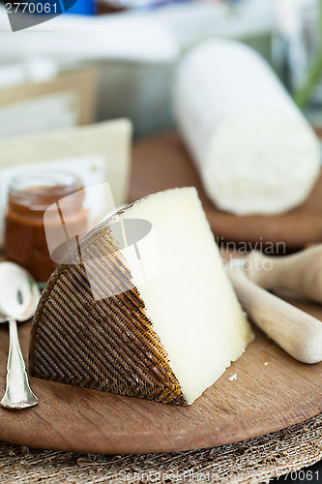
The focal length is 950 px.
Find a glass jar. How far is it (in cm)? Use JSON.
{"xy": [33, 216], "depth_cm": 63.5}
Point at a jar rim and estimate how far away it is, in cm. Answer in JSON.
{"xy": [43, 180], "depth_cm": 67.2}
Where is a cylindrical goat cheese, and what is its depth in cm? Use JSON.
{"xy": [243, 131], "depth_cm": 78.6}
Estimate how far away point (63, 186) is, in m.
0.668
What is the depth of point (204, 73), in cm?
90.5
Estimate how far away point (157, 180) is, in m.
0.876
